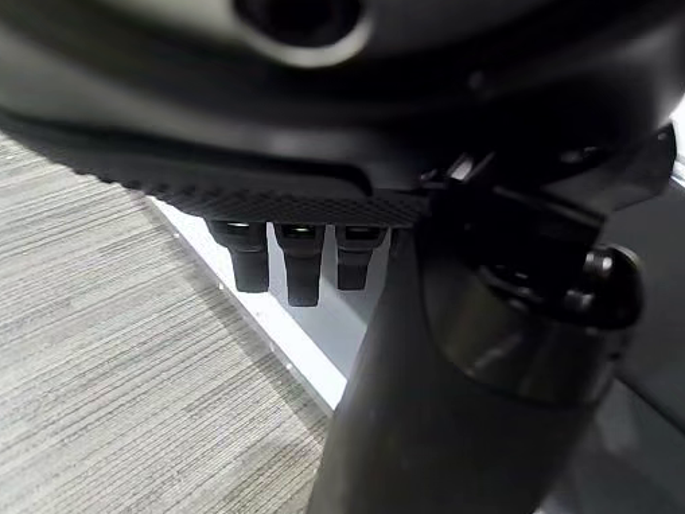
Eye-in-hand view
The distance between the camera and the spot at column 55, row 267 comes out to 23 inches.
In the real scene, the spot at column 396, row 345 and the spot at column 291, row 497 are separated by 19 inches, point to point.
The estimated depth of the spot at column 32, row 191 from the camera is 25 inches.
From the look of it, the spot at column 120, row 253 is 24 inches from the camera.
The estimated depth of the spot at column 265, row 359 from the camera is 22 inches.
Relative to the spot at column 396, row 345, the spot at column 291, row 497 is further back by 15 inches.
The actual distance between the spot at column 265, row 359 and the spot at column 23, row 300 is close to 13 inches.
